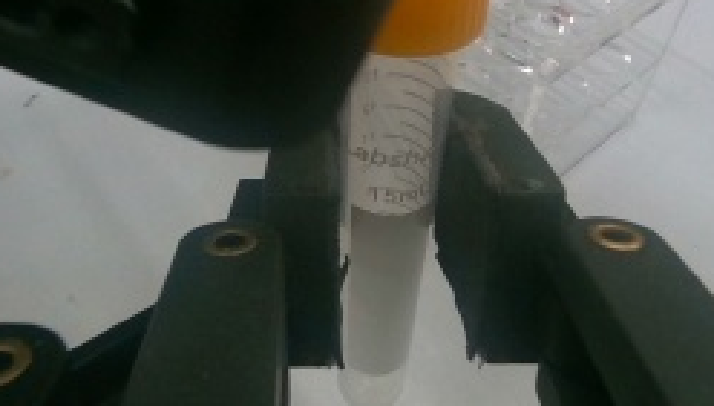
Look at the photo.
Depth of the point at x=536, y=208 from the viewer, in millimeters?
77 mm
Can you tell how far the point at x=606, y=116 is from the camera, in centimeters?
25.0 cm
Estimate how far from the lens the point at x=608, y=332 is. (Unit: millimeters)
63 mm
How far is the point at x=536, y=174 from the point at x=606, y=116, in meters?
0.190 m
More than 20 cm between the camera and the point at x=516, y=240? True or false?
False
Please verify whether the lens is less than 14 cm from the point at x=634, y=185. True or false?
False
